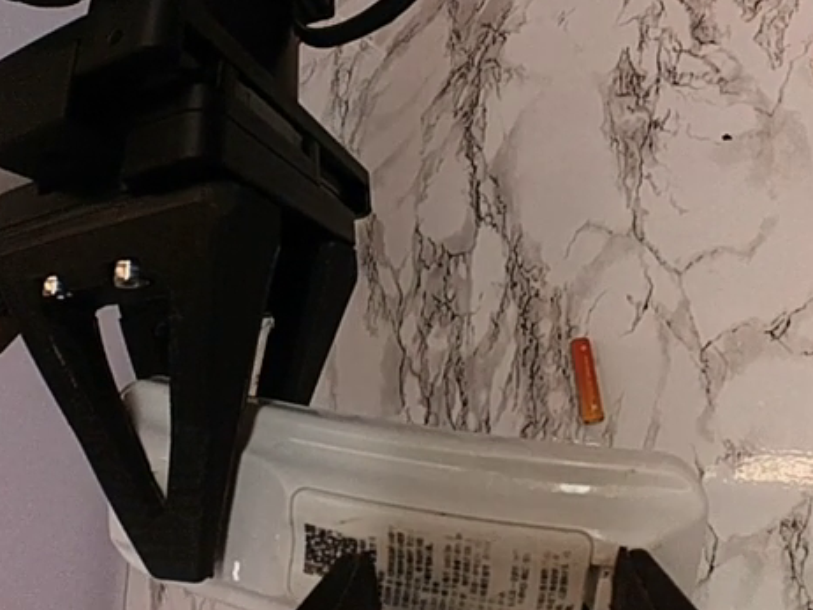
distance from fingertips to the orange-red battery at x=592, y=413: 19.3 centimetres
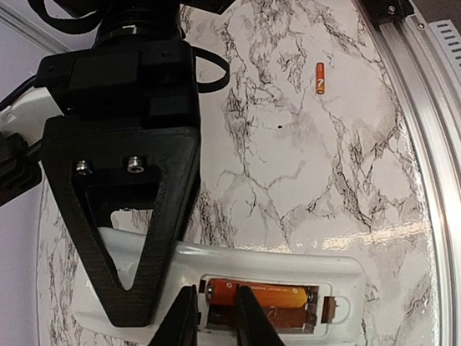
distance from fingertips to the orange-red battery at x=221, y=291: 0.6 centimetres
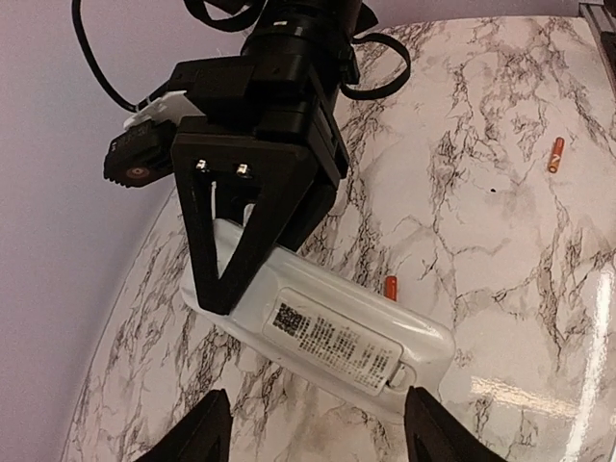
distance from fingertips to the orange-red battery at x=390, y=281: 20.6 centimetres
